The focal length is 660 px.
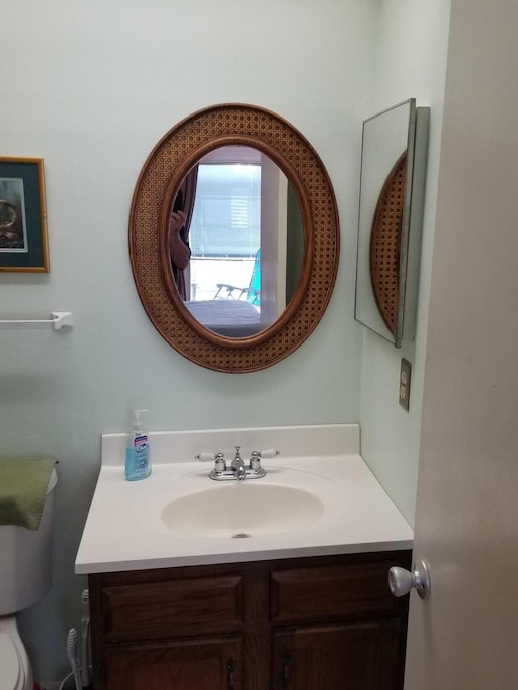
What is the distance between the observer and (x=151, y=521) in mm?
1631

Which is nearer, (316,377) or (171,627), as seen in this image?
(171,627)

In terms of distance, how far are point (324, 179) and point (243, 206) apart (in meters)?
0.25

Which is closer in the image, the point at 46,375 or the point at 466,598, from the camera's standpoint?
the point at 466,598

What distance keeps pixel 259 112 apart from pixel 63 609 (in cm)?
160

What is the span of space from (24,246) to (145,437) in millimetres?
623

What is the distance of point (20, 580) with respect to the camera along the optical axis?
1.79 metres

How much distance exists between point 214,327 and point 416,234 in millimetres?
679

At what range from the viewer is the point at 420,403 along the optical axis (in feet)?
5.06

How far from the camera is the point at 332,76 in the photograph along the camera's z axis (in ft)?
6.09

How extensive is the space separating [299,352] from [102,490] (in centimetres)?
70

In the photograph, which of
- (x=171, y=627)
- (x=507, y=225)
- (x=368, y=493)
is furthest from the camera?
(x=368, y=493)

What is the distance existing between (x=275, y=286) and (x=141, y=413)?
1.78 ft

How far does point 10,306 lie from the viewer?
186 centimetres

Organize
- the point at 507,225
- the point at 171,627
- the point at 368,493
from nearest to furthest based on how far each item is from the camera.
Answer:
the point at 507,225, the point at 171,627, the point at 368,493

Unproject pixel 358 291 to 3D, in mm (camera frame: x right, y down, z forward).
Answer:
(296, -157, 1939)

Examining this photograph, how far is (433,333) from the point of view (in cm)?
101

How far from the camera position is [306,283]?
1937mm

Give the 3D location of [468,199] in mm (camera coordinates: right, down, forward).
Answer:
(281, -195, 880)

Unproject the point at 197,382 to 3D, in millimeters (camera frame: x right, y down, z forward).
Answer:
(-185, 112, 1971)

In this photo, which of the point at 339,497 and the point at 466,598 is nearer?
the point at 466,598

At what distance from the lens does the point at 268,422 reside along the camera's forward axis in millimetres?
2022

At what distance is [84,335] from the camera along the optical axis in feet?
6.25
